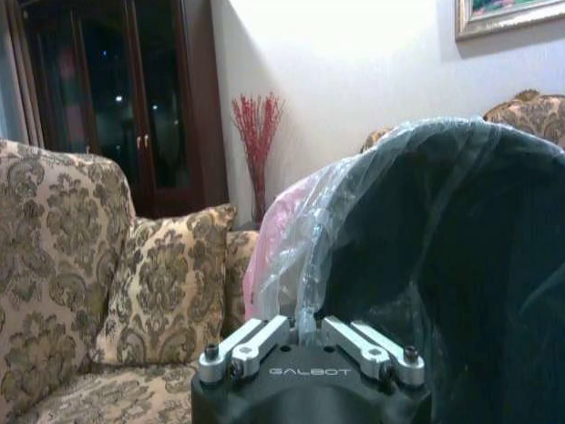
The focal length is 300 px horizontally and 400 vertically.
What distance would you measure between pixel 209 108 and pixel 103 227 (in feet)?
4.625

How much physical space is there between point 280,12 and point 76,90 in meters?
1.711

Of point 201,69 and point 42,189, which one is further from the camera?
point 201,69

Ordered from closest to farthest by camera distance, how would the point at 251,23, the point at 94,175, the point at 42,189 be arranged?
1. the point at 42,189
2. the point at 94,175
3. the point at 251,23

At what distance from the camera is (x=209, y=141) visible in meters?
2.284

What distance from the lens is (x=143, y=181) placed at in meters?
2.292

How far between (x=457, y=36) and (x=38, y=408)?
244.8 cm

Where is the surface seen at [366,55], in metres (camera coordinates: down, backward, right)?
(-0.839, -2.103, 0.599)

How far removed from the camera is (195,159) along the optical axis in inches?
84.89

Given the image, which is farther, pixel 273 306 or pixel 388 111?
pixel 388 111

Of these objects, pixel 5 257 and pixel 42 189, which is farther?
pixel 42 189

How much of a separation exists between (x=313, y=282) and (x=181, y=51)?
222.0cm

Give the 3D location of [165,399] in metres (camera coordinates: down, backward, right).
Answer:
(0.335, -0.702, -0.279)

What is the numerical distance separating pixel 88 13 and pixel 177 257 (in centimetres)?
215.7

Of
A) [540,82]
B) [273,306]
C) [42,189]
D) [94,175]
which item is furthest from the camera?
[540,82]

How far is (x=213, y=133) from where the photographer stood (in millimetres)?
2343

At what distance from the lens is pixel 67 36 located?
2343 mm

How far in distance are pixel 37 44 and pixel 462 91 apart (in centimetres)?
328.9

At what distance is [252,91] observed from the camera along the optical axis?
7.782ft

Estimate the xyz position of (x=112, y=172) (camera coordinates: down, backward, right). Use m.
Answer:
(-0.114, -1.141, -0.655)

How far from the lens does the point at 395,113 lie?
2090 mm

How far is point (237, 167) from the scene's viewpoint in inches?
97.83

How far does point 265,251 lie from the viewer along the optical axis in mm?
223
